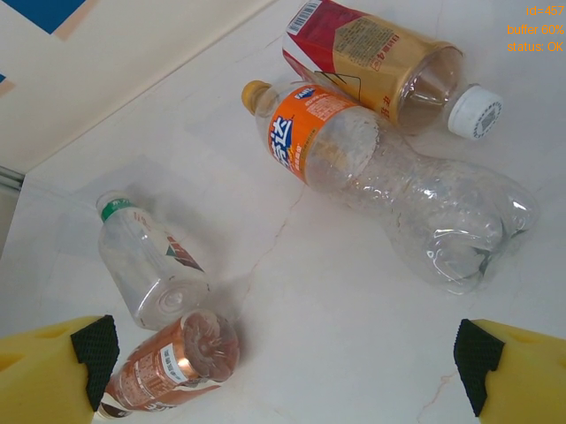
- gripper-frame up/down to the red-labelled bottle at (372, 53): Up: 0.063 m
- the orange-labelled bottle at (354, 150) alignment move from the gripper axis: Right: 0.042 m / up: 0.010 m
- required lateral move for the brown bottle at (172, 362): Left
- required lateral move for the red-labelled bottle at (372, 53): Right
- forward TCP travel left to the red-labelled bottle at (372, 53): 0.193 m
